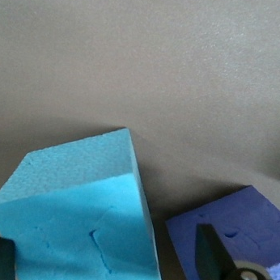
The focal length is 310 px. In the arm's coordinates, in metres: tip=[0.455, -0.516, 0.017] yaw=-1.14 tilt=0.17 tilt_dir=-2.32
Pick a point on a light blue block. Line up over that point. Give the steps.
Light blue block: at (81, 234)
Where the gripper would land: (104, 239)
Gap right in the image ~ -0.008 m
Gap up in the image ~ 0.027 m
Image right, in the arm's axes = (cos(yaw), sin(yaw)) = (cos(-1.14), sin(-1.14)) = (0.418, -0.909)
Image up, in the arm's axes = (-sin(yaw), cos(yaw)) = (0.909, 0.418)
Move = gap right * image right + gap up * image up = -0.008 * (0.418, -0.909) + 0.027 * (0.909, 0.418) = (0.021, 0.019) m
Goal = tip + move = (0.455, -0.516) + (0.021, 0.019) = (0.476, -0.497) m
Distance to move = sqrt(0.021**2 + 0.019**2) = 0.028 m
Lined up to begin with (within 0.02 m)? 0.028 >= 0.02, so no
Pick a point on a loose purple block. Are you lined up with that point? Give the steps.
Loose purple block: at (251, 240)
Where the gripper would land: (104, 239)
Gap right in the image ~ 0.070 m
Gap up in the image ~ 0.007 m
Image right, in the arm's axes = (cos(yaw), sin(yaw)) = (cos(-1.14), sin(-1.14)) = (0.418, -0.909)
Image up, in the arm's axes = (-sin(yaw), cos(yaw)) = (0.909, 0.418)
Move = gap right * image right + gap up * image up = 0.070 * (0.418, -0.909) + 0.007 * (0.909, 0.418) = (0.036, -0.061) m
Goal = tip + move = (0.455, -0.516) + (0.036, -0.061) = (0.491, -0.577) m
Distance to move = sqrt(0.036**2 + (-0.061)**2) = 0.071 m
Lined up (within 0.02 m)? 0.071 >= 0.02, so no
